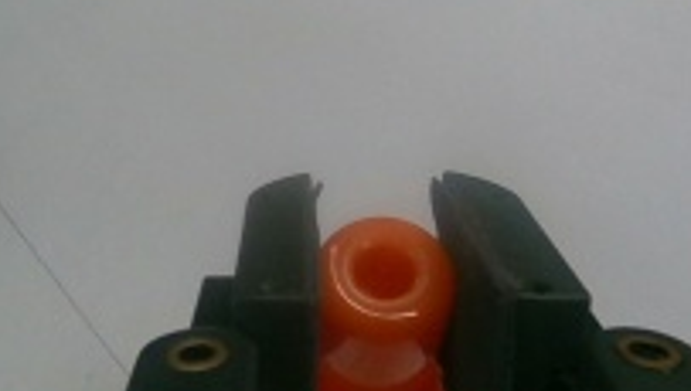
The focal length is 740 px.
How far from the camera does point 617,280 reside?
0.205 m

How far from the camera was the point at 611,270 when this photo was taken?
0.207m

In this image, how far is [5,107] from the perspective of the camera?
28.0cm

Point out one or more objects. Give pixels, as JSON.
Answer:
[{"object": "small orange knob", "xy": [382, 280]}]

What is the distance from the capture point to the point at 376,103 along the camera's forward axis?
26.7cm

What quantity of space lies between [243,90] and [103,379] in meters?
0.125

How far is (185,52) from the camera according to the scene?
0.298 meters

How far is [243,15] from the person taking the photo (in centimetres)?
31.5

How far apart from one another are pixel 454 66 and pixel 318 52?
5.4 centimetres

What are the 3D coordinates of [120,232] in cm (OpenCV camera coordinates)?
(-7.0, 1.2, 22.9)

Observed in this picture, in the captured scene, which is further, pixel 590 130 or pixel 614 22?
pixel 614 22

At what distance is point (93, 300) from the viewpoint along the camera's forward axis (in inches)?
8.28

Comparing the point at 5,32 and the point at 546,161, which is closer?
the point at 546,161

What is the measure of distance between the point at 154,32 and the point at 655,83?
7.78 inches

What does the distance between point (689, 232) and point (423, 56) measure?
4.63 inches

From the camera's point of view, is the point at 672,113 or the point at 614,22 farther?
the point at 614,22

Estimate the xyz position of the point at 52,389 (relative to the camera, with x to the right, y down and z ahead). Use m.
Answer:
(-0.077, 0.051, 0.190)

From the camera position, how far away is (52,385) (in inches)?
7.52
